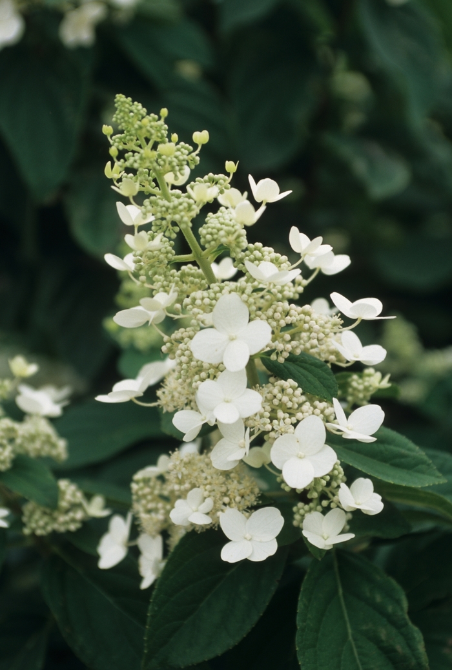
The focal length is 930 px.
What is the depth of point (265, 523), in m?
0.400
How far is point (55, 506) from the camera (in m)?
0.458
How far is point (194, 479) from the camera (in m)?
0.418
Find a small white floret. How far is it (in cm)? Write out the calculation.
Location: (250, 534)
Endpoints: (221, 549), (283, 521)
Apparent span = sqrt((283 - 221)**2 + (549 - 521)**2) = 68 px
Real span ~ 2.9 cm
Distance from the camera = focal length * real span / apparent span = 930 * 2.9 / 68 = 39.7 cm
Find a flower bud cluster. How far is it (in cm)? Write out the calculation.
Location: (57, 516)
Endpoints: (22, 529), (84, 499)
Apparent span = sqrt((84 - 22)**2 + (529 - 499)**2) = 69 px
Real span ~ 3.5 cm
Distance from the camera = focal length * real span / apparent span = 930 * 3.5 / 69 = 47.2 cm
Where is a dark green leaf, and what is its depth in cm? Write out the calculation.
Location: (389, 459)
Endpoints: (327, 440), (443, 477)
Apparent span = sqrt((443 - 327)**2 + (477 - 440)**2) = 122 px
Real span ~ 5.5 cm
Distance from the camera = focal length * real span / apparent span = 930 * 5.5 / 122 = 41.9 cm
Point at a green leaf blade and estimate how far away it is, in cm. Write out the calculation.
Location: (305, 375)
Endpoints: (263, 356), (338, 389)
Apparent span = sqrt((338 - 263)**2 + (389 - 356)**2) = 82 px
Real span ~ 3.5 cm
Distance from the camera = focal length * real span / apparent span = 930 * 3.5 / 82 = 39.7 cm
